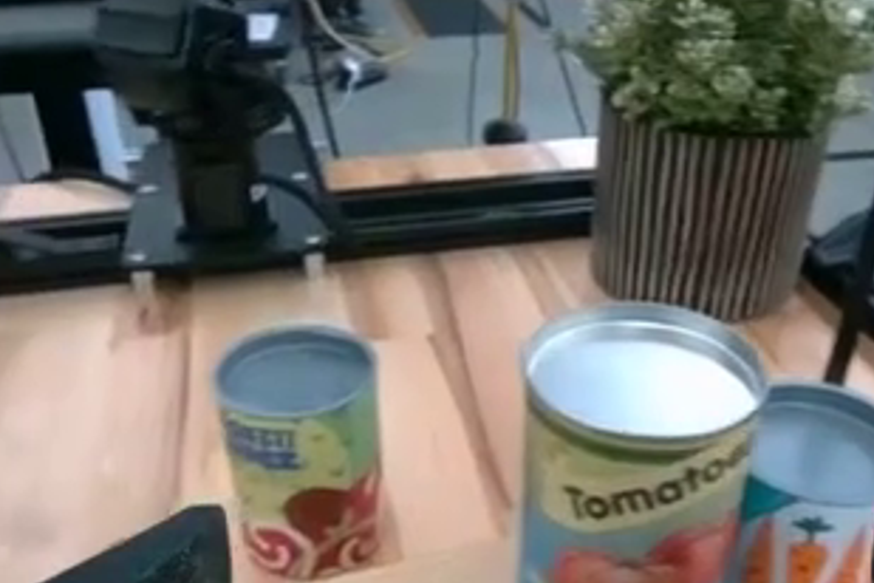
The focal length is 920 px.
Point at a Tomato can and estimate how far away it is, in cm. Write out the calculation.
Location: (637, 496)
Opposite edges: (522, 491), (739, 499)
Span in pixels = √((739 − 522)² + (499 − 491)²) = 217 px
Physical span ≈ 6.0 cm
Depth = focal length × physical span ÷ span in pixels = 920 × 6.0 ÷ 217 = 25.4 cm
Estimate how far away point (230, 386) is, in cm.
35.3
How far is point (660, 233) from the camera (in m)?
0.516
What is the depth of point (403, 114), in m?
3.021
